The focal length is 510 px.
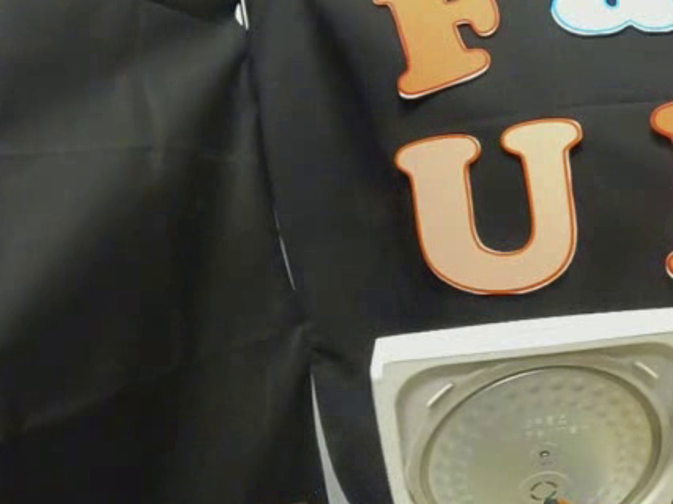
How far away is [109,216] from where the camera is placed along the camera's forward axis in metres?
0.71

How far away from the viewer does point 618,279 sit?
27.27 inches

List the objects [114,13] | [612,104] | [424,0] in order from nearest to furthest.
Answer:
[612,104] → [114,13] → [424,0]

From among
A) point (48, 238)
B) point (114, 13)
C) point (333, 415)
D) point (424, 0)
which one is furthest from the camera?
point (333, 415)

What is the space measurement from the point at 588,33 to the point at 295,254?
2.445ft

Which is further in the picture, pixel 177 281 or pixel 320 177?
pixel 320 177

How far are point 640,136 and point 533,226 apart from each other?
246mm

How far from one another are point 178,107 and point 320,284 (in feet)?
1.62

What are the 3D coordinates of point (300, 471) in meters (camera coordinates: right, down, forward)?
(-0.090, 0.513, 0.956)

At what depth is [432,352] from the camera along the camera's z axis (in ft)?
1.02

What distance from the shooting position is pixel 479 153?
82.3 cm

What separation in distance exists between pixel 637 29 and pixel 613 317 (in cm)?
65.3

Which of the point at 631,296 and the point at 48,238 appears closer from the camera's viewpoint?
the point at 48,238

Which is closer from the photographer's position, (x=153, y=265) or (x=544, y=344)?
(x=544, y=344)

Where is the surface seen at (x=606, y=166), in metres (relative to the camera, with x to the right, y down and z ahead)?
(0.409, -0.163, 0.692)

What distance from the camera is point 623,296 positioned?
2.264 feet

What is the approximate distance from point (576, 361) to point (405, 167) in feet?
2.21

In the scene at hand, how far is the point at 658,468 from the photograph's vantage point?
0.942 feet

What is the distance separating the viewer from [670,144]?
24.63 inches

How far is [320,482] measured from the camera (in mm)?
1000

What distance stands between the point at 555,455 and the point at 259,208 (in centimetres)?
81.8

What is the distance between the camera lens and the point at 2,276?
542 millimetres

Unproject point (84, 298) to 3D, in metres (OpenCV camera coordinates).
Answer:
(-0.359, 0.063, 0.646)
